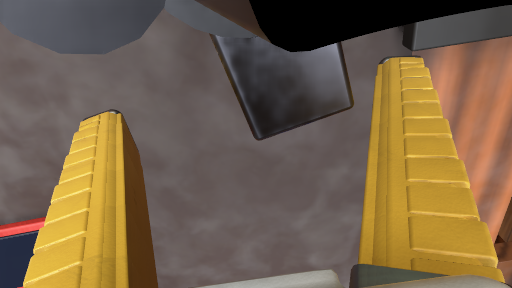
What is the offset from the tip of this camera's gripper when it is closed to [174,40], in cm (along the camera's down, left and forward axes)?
(-5.0, 5.0, 4.9)

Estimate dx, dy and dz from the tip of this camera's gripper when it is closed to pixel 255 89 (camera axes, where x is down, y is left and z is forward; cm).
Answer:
(0.1, -0.3, -6.8)

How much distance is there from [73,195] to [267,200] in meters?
0.207

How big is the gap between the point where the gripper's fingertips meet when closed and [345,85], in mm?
73

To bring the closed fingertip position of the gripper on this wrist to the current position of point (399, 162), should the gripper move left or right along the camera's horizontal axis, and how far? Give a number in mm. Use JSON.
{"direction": "right", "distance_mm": 40}

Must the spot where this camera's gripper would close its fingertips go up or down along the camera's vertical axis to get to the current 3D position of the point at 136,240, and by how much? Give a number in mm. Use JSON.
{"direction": "down", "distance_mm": 44}

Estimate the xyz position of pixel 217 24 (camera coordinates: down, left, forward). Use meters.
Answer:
(-0.029, 0.009, 0.082)

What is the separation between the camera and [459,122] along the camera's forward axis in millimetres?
280

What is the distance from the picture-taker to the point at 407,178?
80 mm

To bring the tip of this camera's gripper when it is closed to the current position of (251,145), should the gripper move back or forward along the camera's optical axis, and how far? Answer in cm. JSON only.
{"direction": "forward", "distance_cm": 9.7}

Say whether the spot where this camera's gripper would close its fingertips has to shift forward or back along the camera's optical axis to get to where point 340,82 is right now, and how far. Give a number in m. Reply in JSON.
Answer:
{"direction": "back", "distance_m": 0.067}

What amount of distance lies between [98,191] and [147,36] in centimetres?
14.1

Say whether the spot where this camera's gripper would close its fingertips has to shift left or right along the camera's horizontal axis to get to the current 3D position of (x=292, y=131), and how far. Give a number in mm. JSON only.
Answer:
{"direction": "right", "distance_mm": 31}

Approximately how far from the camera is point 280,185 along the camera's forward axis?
288 millimetres

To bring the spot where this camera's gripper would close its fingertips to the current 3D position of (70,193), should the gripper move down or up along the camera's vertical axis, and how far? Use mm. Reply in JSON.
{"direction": "down", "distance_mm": 32}

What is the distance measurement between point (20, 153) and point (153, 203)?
10.5cm

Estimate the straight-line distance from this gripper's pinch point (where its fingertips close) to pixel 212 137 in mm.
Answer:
96

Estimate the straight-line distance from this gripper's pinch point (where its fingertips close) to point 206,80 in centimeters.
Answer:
7.7

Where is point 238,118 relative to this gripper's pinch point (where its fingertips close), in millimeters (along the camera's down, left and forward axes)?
(-2, 10, 83)

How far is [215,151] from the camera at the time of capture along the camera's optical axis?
26.4cm
